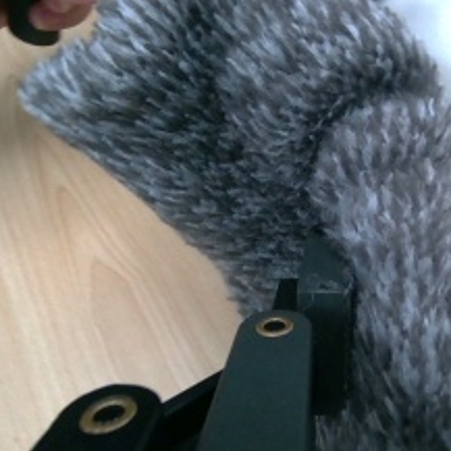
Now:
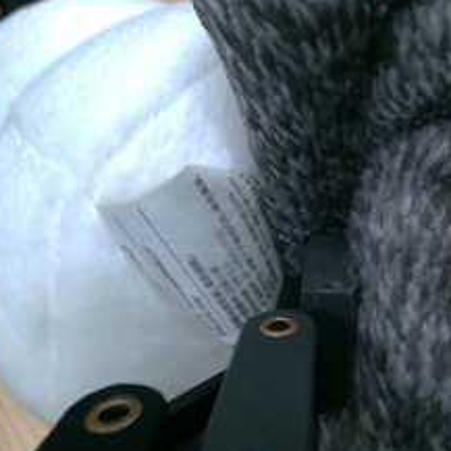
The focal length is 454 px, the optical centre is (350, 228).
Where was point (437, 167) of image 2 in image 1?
moved
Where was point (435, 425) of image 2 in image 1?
moved
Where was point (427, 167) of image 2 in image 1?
moved
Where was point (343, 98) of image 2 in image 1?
moved
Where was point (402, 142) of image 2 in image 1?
moved
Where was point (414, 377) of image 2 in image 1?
moved
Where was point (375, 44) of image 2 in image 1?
moved
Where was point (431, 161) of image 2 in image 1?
moved
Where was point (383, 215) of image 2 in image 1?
moved
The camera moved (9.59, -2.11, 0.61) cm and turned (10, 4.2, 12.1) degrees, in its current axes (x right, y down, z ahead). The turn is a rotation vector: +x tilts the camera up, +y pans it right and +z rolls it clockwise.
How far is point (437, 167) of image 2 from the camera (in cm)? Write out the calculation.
In image 1: it moved, so can't triangulate
Estimated depth ≈ 8.0 cm
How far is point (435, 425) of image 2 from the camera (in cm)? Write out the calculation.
In image 1: it moved, so can't triangulate
Estimated depth ≈ 6.9 cm
